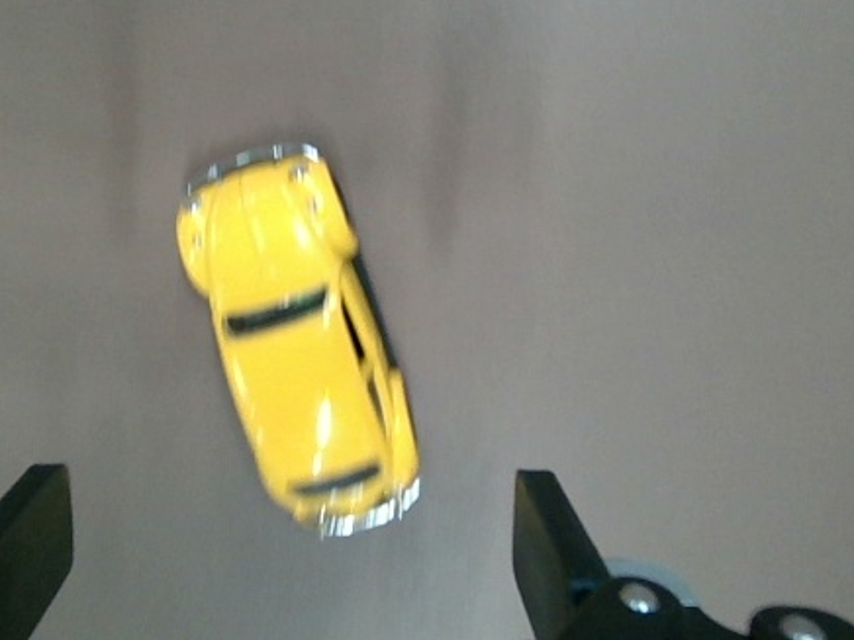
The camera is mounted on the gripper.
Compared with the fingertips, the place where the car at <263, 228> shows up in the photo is higher.
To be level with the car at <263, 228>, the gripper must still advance 4 centimetres.
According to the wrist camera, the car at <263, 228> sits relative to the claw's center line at 5 centimetres up.
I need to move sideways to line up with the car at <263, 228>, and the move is 1 centimetre left.
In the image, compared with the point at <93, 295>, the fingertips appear lower.
